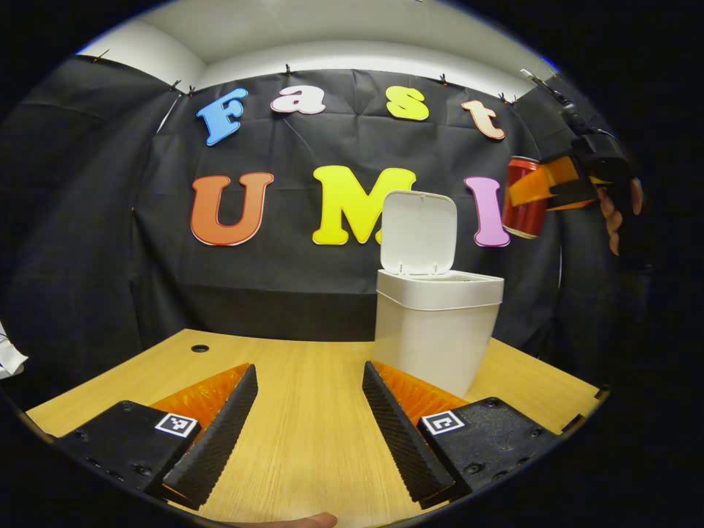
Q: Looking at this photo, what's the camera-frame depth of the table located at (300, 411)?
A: Maybe 299 mm.
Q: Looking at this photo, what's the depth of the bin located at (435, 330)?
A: Maybe 293 mm.
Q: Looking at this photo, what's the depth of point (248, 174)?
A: Maybe 643 mm.
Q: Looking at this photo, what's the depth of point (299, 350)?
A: Maybe 552 mm.
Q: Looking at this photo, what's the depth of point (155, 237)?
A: Maybe 562 mm.
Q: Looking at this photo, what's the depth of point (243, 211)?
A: Maybe 634 mm.
